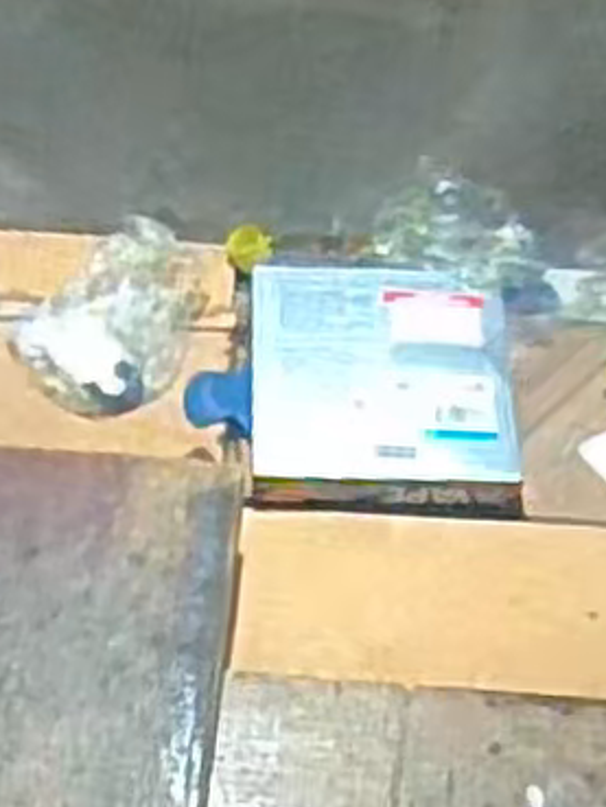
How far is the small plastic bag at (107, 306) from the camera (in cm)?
76.6
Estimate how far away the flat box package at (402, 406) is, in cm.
73.8
